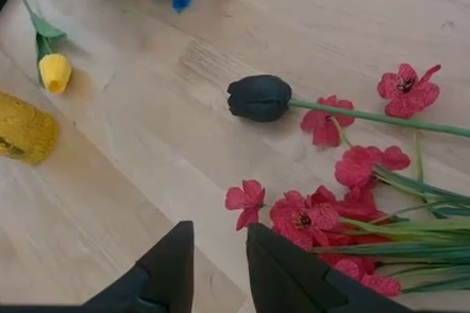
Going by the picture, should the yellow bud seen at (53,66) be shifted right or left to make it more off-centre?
left

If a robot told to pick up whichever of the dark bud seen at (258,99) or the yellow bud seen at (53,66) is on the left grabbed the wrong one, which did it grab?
the dark bud

